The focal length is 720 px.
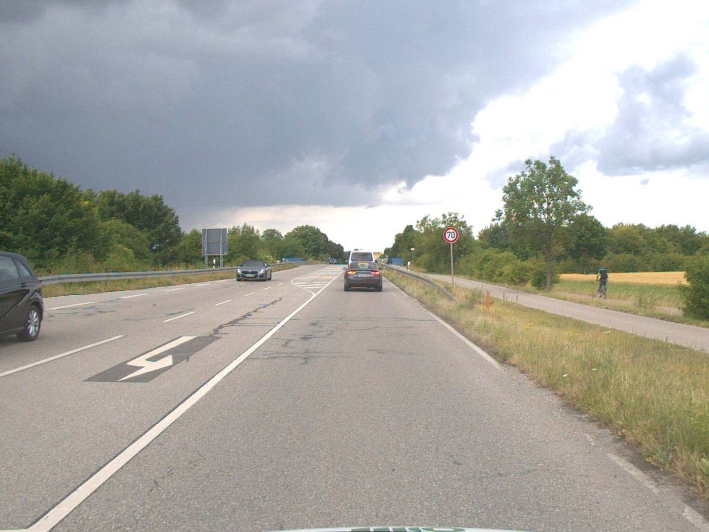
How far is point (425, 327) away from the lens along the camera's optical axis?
1591cm

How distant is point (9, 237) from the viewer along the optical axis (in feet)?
127

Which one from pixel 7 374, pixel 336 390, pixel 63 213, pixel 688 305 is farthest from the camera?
pixel 63 213

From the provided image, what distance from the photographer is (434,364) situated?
35.0 ft

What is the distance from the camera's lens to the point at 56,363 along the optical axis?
403 inches

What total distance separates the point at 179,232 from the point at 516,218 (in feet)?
149

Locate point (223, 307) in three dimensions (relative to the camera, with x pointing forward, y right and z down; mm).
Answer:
(22044, -4005, 1211)

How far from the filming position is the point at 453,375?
9.55 m

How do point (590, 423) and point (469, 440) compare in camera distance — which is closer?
point (469, 440)

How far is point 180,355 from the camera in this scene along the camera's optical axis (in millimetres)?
11173

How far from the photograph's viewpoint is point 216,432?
637 cm

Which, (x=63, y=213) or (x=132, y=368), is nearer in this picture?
(x=132, y=368)

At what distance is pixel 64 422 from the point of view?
6.72 m

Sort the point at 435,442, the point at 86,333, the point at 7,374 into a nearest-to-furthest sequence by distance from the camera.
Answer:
the point at 435,442 < the point at 7,374 < the point at 86,333

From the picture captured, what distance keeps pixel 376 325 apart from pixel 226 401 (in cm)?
914

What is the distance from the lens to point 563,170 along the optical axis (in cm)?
3763

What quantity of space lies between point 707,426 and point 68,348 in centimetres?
995

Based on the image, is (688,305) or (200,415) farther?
(688,305)

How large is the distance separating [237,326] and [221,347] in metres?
3.69

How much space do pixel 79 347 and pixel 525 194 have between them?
27.4m

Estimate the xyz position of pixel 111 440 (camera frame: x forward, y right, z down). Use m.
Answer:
(6.07, -2.04, 1.39)

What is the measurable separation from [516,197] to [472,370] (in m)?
27.9

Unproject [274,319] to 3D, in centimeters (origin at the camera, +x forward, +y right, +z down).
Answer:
(1795, -201, 127)
